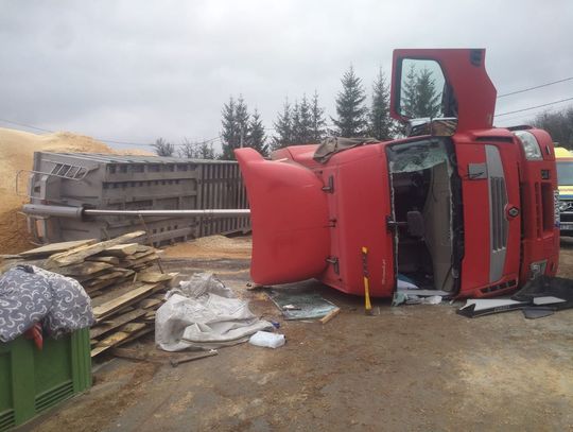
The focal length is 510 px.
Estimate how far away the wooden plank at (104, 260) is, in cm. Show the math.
Endpoints: (88, 258), (118, 264)
True size ≈ 35.4 cm
Apparent size = √((118 - 88)² + (264 - 258)²) = 31 px
Depth = focal length × true size / apparent size = 510 × 35.4 / 31 = 582.4 cm
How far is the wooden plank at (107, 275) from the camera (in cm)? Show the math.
Endpoints: (94, 277), (123, 272)
True size ≈ 34.3 cm
Apparent size = √((123 - 94)² + (277 - 272)²) = 29 px
Depth = focal length × true size / apparent size = 510 × 34.3 / 29 = 603.2 cm
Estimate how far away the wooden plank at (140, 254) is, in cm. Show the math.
Endpoints: (128, 257), (155, 253)
True size ≈ 33.4 cm
Apparent size = √((155 - 128)² + (257 - 253)²) = 27 px
Depth = focal length × true size / apparent size = 510 × 33.4 / 27 = 630.9 cm
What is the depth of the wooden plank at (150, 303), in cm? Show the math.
Endpoints: (139, 304), (161, 302)
True size ≈ 26.3 cm
Apparent size = √((161 - 139)² + (304 - 302)²) = 22 px
Depth = focal length × true size / apparent size = 510 × 26.3 / 22 = 609.7 cm
